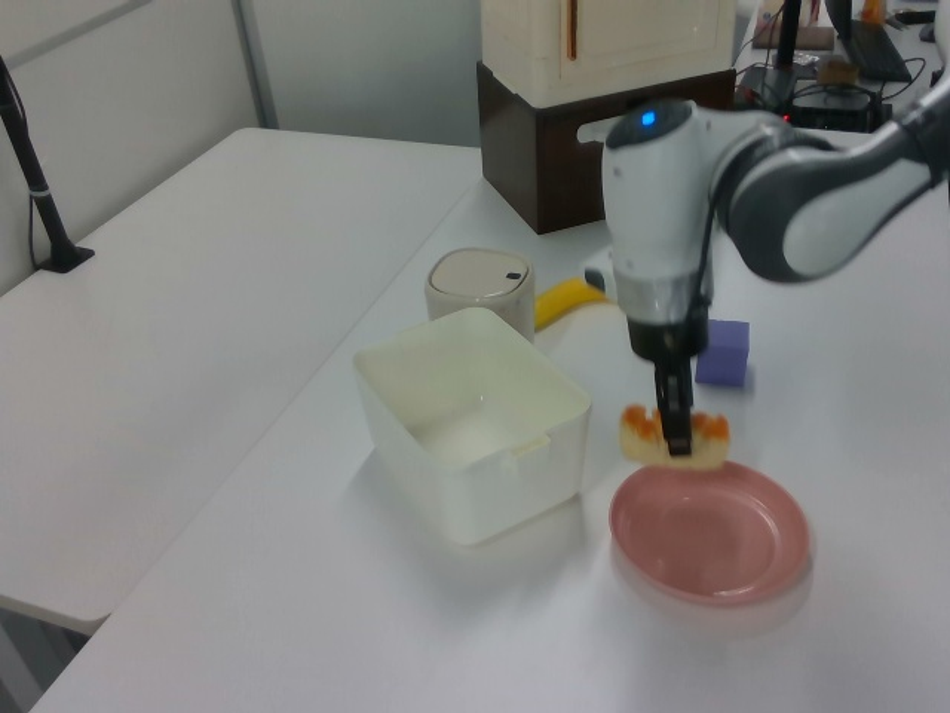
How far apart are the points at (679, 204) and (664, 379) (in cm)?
18.6
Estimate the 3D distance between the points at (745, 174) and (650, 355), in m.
0.200
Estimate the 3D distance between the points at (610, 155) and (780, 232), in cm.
14.8
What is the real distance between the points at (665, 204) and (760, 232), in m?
0.084
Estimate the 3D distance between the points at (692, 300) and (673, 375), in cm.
8.5
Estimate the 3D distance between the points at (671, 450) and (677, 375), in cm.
10.7
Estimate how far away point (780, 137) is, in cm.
71.7
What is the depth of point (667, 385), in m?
0.849
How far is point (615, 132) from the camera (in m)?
0.733
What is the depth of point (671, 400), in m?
0.838
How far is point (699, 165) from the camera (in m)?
0.728
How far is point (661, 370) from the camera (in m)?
0.844
